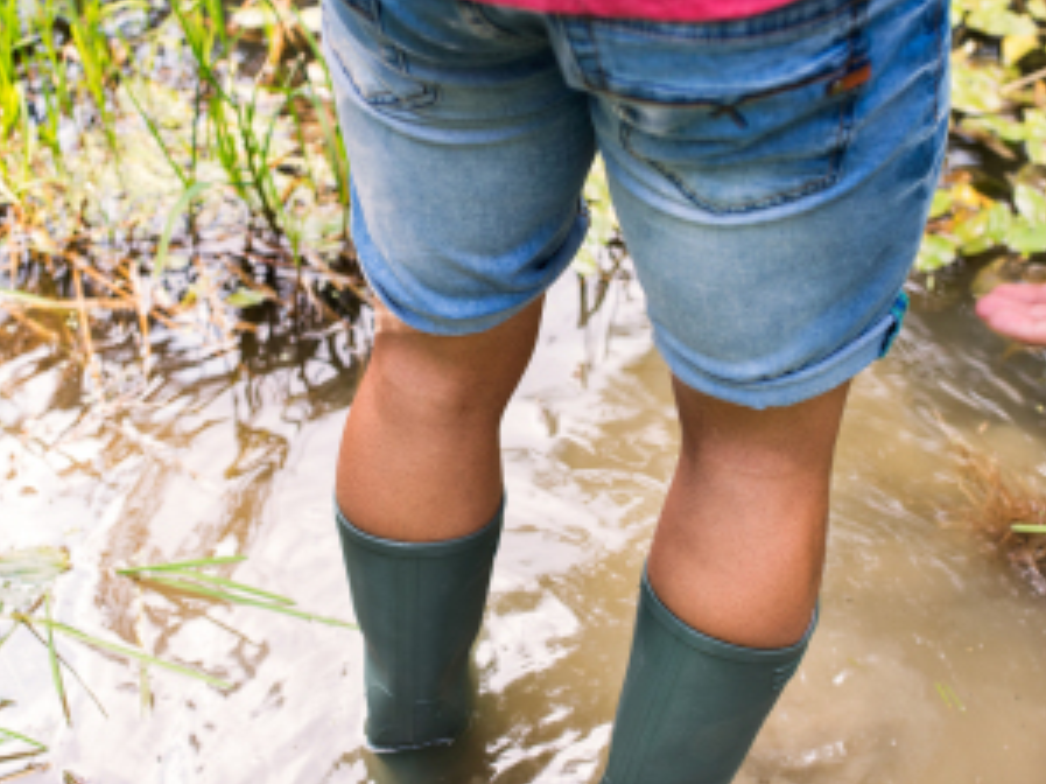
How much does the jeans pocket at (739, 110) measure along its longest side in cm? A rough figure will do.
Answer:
17 cm
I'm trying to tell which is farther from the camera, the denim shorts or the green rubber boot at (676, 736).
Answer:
The green rubber boot
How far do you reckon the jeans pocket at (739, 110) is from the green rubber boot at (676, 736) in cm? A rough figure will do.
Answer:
68 cm
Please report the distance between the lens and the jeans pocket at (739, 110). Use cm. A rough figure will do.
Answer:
93 cm
